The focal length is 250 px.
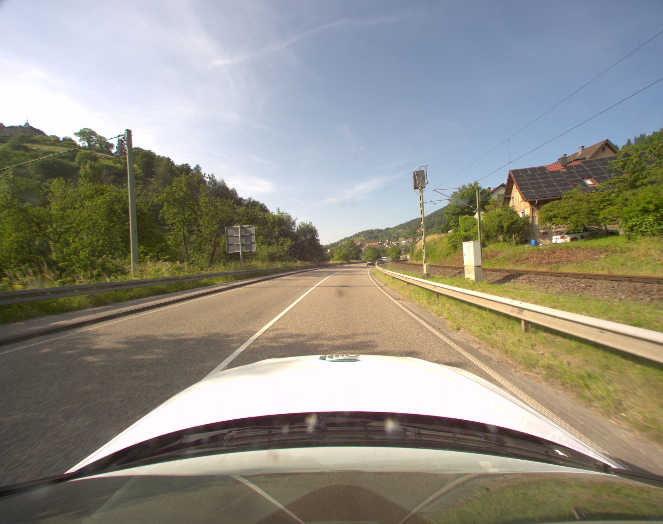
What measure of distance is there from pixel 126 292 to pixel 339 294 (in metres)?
8.27

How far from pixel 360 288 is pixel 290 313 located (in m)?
6.68

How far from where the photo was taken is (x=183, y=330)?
215 inches

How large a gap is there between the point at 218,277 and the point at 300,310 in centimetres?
1005

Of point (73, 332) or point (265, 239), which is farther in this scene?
point (265, 239)

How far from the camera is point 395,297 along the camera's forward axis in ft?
33.6

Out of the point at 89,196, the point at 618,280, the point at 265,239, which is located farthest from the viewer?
the point at 265,239

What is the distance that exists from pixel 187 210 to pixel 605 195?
37267 millimetres

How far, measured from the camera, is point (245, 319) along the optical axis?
6527 mm

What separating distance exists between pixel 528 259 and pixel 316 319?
18843mm

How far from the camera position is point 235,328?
565cm

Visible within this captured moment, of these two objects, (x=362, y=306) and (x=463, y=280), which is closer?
(x=362, y=306)

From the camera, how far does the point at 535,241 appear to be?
27.4 meters

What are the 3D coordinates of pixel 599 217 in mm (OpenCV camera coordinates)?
(22111, -3536, 20809)

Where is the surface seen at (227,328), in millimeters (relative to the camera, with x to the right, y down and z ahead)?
(-2484, 1516, 5647)

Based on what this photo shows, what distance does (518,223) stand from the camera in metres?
27.6

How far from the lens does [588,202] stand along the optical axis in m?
22.0

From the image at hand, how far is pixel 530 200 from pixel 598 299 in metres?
27.2

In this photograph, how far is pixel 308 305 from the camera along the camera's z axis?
868 centimetres

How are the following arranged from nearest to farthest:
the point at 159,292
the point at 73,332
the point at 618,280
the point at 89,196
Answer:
the point at 73,332, the point at 618,280, the point at 159,292, the point at 89,196

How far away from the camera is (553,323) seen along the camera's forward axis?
11.7ft

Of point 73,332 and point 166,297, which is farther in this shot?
point 166,297

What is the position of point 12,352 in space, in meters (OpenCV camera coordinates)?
(-5.46, 1.53, 4.18)
